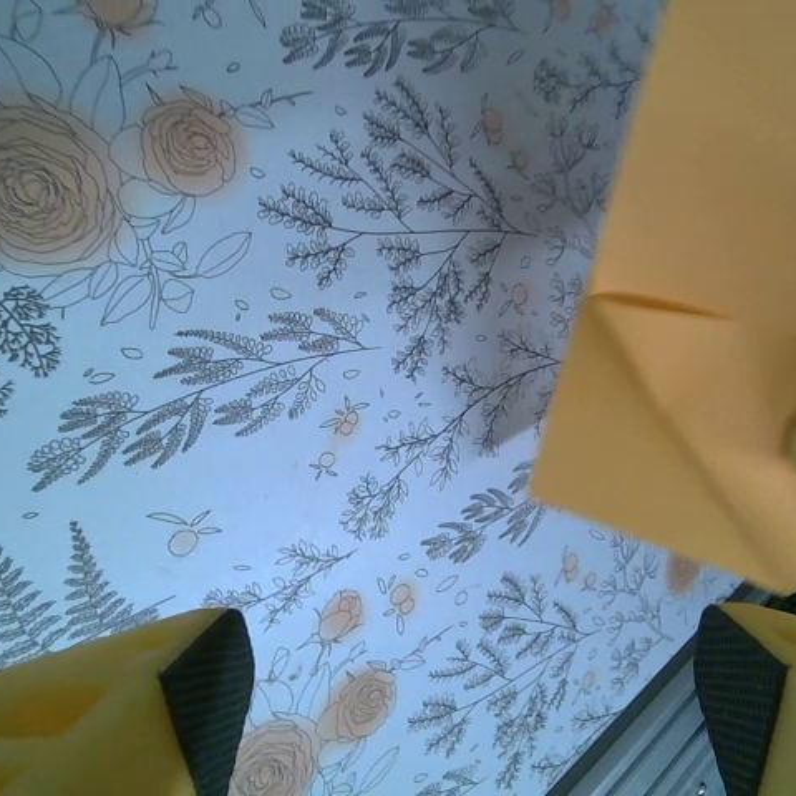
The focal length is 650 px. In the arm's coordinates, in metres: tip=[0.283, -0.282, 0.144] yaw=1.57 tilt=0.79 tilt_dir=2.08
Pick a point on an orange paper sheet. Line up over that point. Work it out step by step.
Orange paper sheet: at (791, 266)
Spot straight below the gripper: (183, 488)
Offset right in the picture ≈ 0.119 m
Offset up in the picture ≈ 0.059 m
Picture right, in the arm's axes = (cos(yaw), sin(yaw)) = (cos(1.57), sin(1.57)) = (0.001, 1.000)
Picture up, in the arm's axes = (-sin(yaw), cos(yaw)) = (-1.000, 0.001)
Move = offset right × picture right + offset up × picture up = 0.119 × (0.001, 1.000) + 0.059 × (-1.000, 0.001) = (-0.059, 0.119) m
Goal = tip + move = (0.283, -0.282) + (-0.059, 0.119) = (0.224, -0.163) m
Distance to move = √((-0.059)² + 0.119²) = 0.133 m
Lined up to begin with (within 0.02 m)? 0.133 ≥ 0.02, so no
